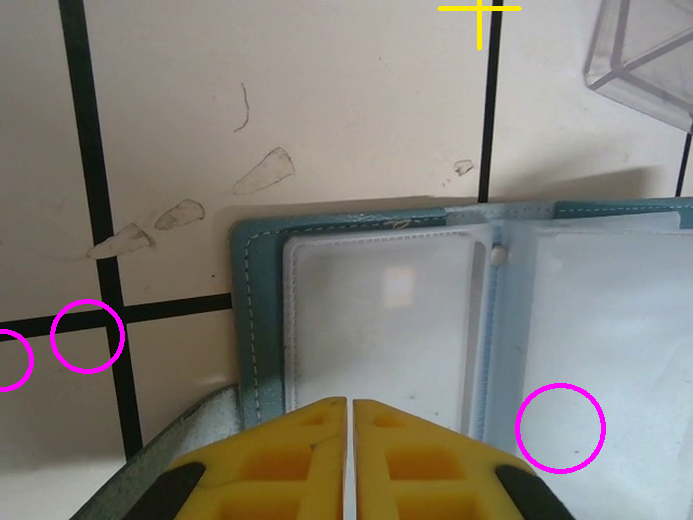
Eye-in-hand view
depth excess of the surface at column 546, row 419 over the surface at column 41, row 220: 43 mm.
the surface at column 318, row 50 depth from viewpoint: 97 mm.
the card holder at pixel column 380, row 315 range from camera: 113 mm.
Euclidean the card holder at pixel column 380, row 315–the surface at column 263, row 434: 49 mm.
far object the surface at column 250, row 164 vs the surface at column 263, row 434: The surface at column 250, row 164.
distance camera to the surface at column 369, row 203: 112 mm.
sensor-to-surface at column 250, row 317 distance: 100 mm.
